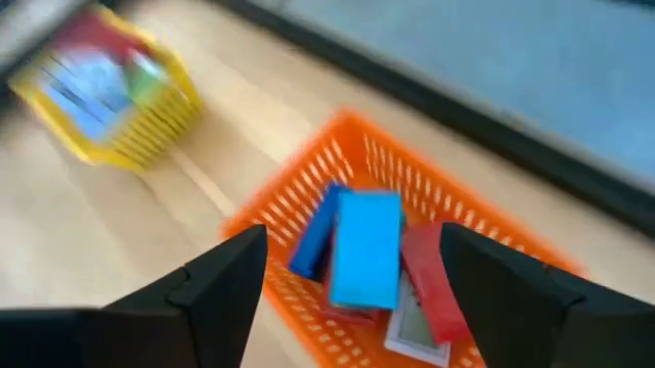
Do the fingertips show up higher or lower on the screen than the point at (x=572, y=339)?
higher
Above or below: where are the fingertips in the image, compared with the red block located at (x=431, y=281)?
above
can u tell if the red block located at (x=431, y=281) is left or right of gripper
right
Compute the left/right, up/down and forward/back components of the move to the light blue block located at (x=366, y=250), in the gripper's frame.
right 1.0 cm, down 3.5 cm and forward 4.8 cm
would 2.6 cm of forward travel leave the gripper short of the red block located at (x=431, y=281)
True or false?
true
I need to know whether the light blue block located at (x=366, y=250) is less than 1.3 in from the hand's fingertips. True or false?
false
